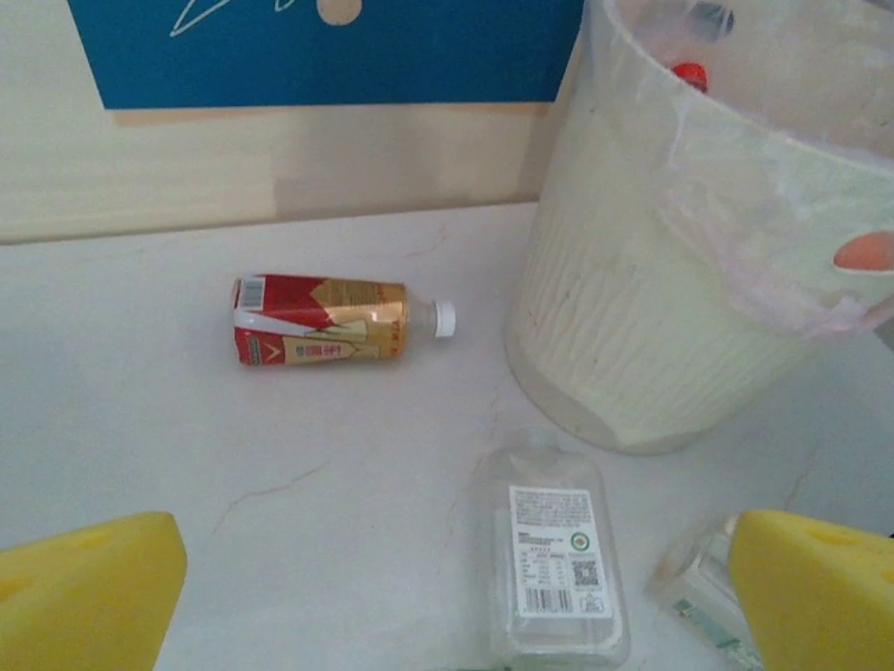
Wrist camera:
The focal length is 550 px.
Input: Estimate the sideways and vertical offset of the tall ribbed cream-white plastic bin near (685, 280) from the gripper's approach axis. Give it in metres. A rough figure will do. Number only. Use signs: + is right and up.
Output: 0.13, -0.03
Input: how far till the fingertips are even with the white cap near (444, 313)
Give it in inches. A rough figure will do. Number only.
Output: 14
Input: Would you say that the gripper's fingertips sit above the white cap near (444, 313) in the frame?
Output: no
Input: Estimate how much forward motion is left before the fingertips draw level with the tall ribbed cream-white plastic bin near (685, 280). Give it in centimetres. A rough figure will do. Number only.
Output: 22
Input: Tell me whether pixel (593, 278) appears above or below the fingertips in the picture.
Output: above
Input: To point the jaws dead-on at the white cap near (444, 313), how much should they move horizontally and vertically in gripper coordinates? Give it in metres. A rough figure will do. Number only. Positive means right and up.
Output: -0.01, -0.12
